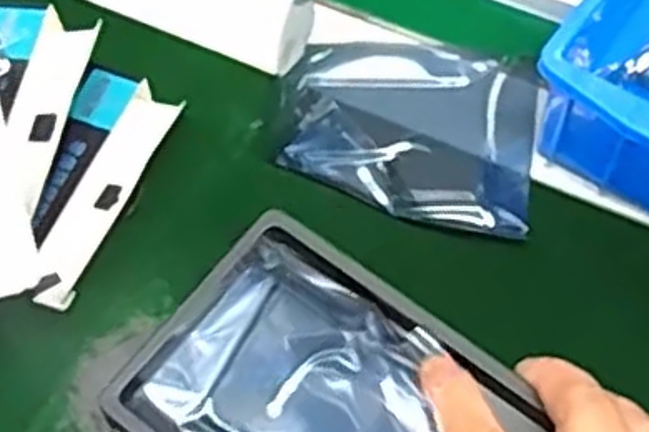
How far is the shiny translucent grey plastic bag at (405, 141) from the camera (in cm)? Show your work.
Edge pixels: (272, 141), (535, 141)
Real size ≈ 10.6 cm
Size in pixels = 535 − 272 = 263 px
Focal length ≈ 980 px
Depth = focal length × real size ÷ size in pixels = 980 × 10.6 ÷ 263 = 39.5 cm
